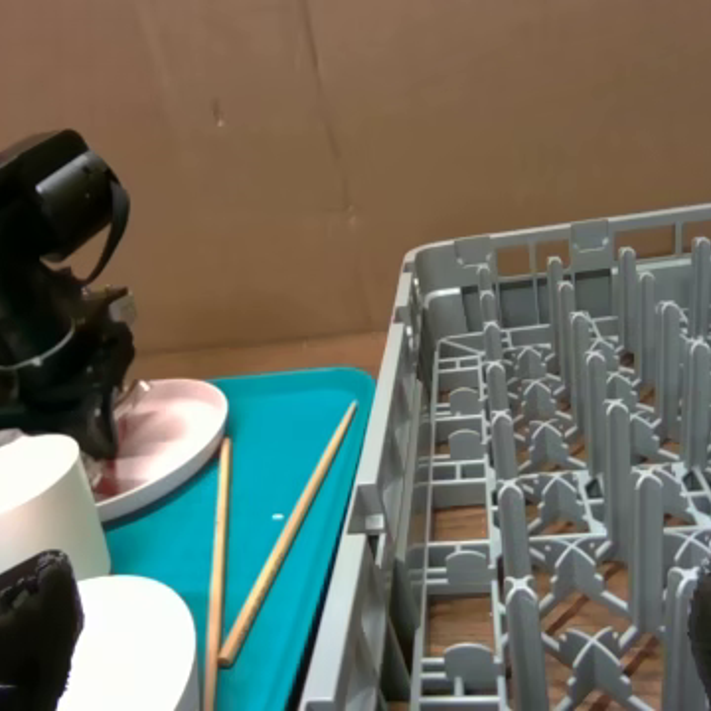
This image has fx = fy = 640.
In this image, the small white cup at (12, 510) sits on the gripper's left.
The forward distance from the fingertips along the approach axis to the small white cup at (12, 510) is 17.9 cm.
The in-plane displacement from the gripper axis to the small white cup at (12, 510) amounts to 18.2 cm left and 12.9 cm down.
